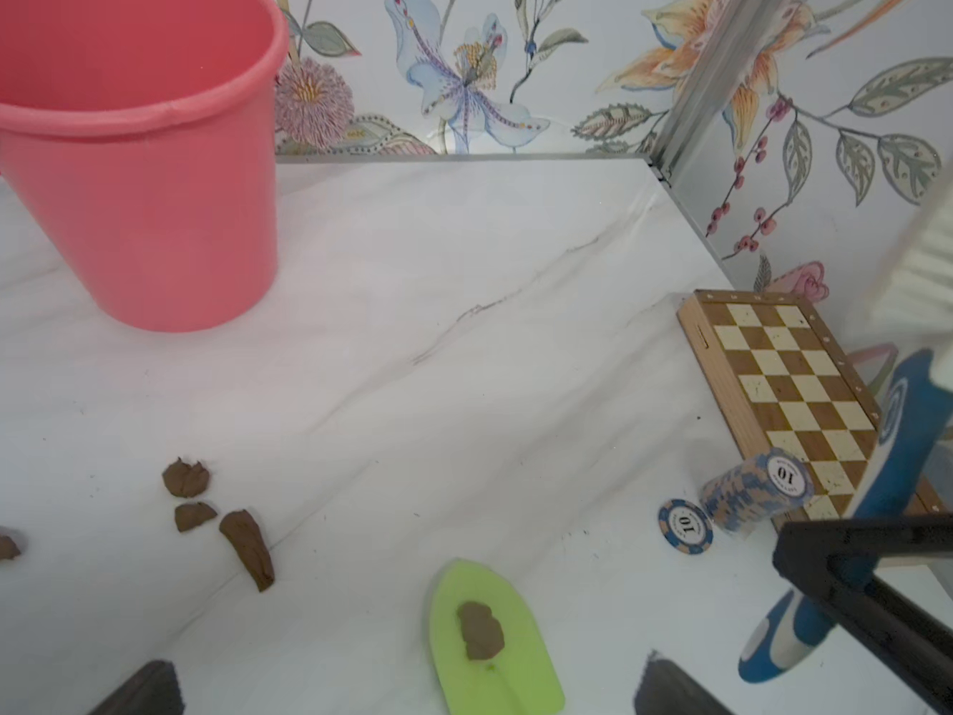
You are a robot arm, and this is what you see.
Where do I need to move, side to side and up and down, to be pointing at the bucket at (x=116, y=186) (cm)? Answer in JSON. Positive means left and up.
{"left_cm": 16.4, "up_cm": 7.5}
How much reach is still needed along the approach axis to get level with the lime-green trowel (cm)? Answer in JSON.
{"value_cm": 12.5}
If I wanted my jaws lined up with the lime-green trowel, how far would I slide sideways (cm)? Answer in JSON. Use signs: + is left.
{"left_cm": -5.5}
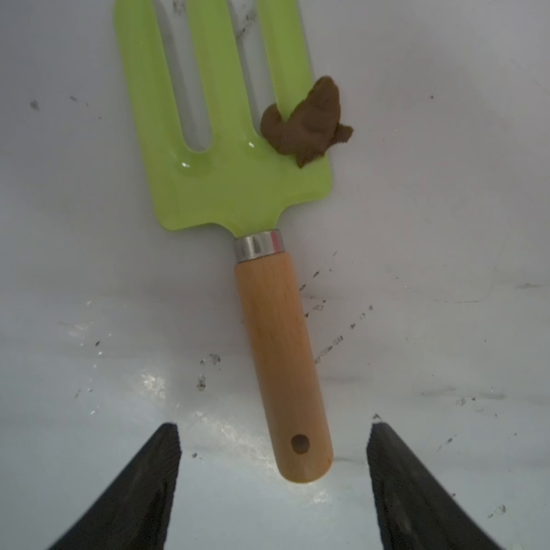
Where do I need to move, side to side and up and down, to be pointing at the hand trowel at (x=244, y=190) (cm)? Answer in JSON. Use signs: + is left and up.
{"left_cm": 1.2, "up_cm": 6.0}
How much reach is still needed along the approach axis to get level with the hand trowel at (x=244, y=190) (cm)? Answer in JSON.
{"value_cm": 5.5}
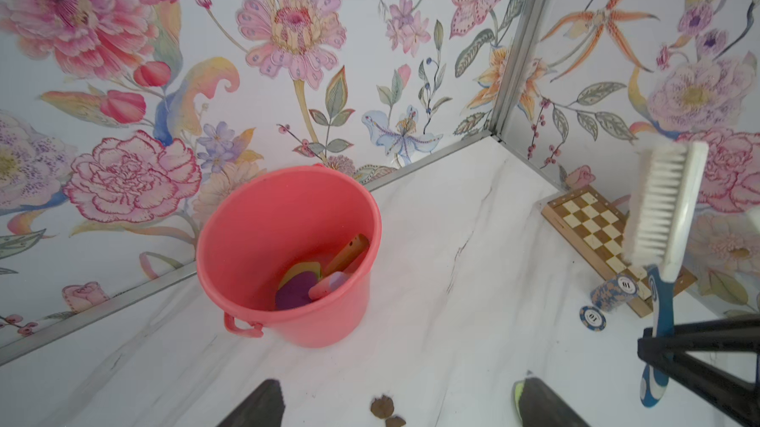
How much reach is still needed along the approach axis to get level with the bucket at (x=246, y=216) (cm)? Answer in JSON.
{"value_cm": 30.1}
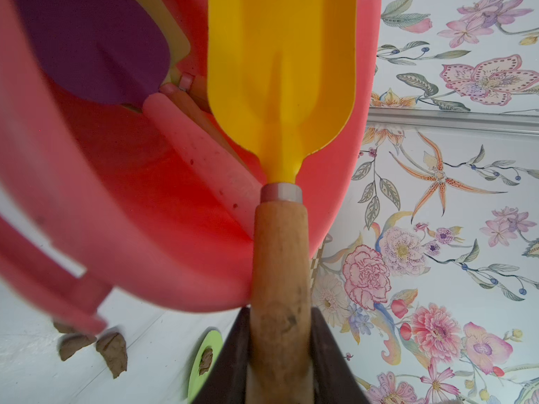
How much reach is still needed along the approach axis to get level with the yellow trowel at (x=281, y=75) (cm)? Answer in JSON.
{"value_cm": 5.2}
